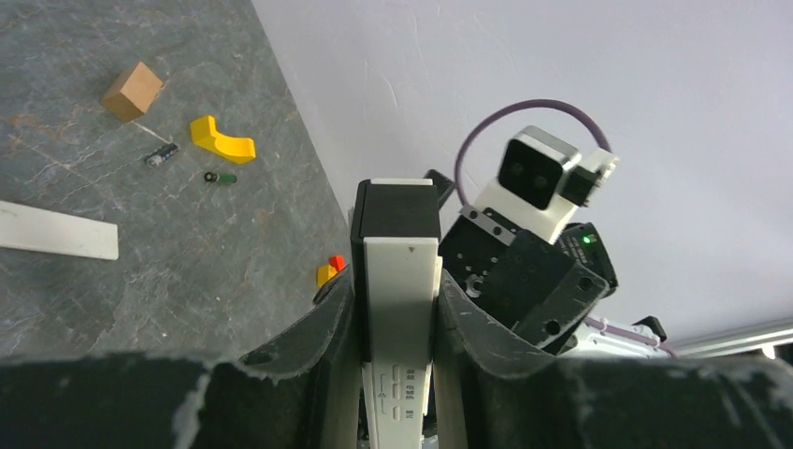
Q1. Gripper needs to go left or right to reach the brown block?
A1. Left.

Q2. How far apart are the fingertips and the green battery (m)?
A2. 0.361 meters.

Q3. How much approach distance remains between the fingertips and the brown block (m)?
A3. 0.213 meters.

